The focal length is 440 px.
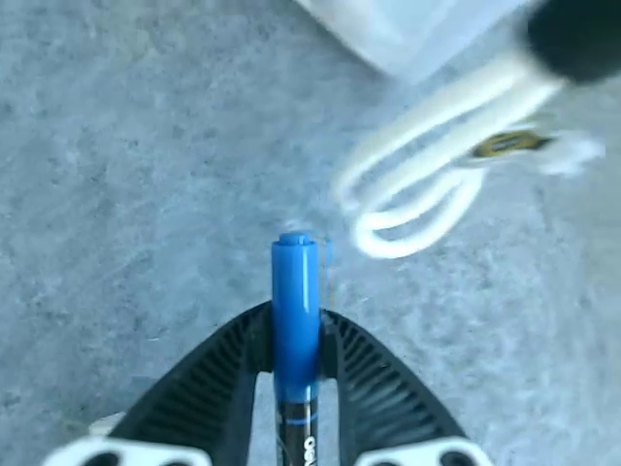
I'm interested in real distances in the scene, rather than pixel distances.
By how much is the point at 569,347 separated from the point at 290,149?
0.163 metres

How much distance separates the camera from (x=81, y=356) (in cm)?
15.8

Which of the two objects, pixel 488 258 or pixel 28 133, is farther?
pixel 488 258

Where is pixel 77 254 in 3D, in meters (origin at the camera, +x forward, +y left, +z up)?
(0.161, 0.090, -0.008)

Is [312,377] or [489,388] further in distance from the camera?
[489,388]

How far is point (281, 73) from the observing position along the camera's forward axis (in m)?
0.185

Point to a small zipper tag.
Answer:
(509, 145)

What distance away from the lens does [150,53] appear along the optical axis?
0.554 ft

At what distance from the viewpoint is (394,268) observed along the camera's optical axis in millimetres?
196

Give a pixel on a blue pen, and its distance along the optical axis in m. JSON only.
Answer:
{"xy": [296, 292], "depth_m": 0.116}

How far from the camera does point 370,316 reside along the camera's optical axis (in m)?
0.190

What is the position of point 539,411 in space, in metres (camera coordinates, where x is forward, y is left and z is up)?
(0.209, -0.103, -0.084)

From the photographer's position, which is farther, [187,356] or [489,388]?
[489,388]

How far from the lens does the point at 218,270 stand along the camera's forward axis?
0.175 meters

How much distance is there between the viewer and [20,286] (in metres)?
0.155

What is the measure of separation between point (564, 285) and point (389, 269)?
90 millimetres

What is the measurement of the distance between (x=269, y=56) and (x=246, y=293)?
3.90 inches

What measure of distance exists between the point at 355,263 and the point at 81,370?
11.2cm

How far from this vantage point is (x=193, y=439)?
0.080m
